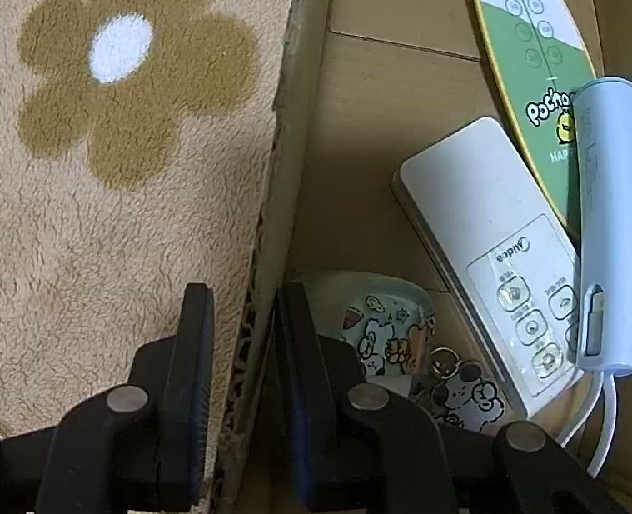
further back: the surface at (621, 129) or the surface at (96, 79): surface at (96, 79)
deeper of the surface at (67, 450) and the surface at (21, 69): surface at (21, 69)
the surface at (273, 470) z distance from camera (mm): 167
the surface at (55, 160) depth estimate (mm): 189
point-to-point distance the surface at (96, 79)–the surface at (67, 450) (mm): 175
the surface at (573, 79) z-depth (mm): 191
